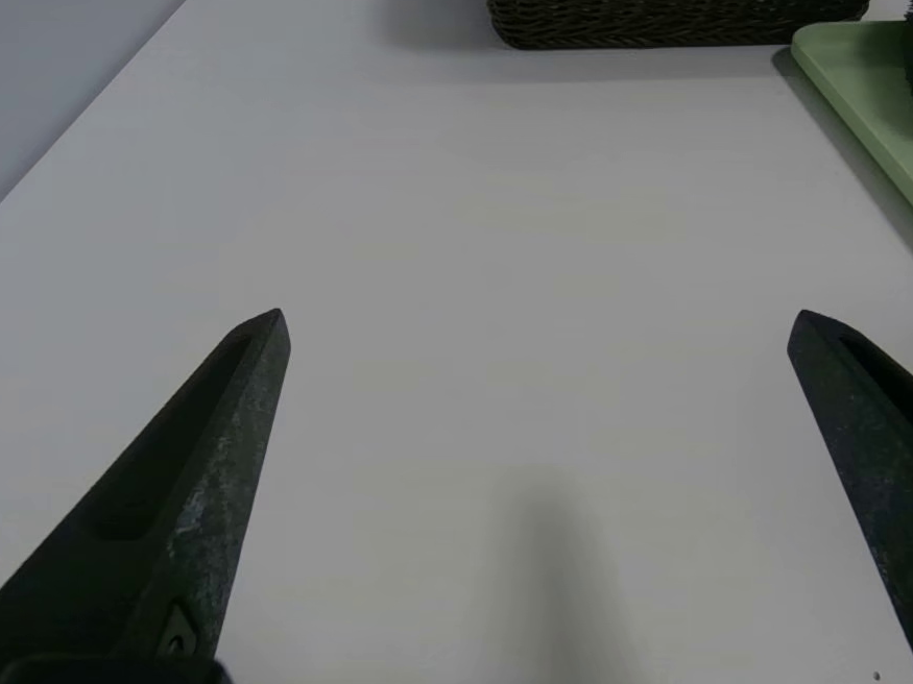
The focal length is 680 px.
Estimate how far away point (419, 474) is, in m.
0.216
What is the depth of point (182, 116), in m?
0.388
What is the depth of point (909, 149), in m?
0.331
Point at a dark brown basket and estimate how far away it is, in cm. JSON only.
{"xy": [553, 10], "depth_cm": 40.9}
